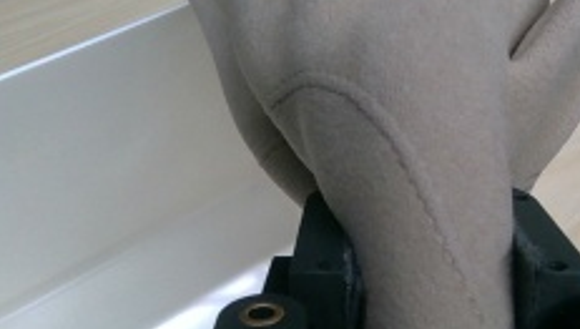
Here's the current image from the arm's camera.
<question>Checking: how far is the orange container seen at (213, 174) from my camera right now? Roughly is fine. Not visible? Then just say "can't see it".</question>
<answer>can't see it</answer>
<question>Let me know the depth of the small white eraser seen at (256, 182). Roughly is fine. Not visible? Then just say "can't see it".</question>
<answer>can't see it</answer>
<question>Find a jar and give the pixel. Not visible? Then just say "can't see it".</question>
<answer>can't see it</answer>
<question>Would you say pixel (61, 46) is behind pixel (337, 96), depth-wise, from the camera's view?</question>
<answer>yep</answer>
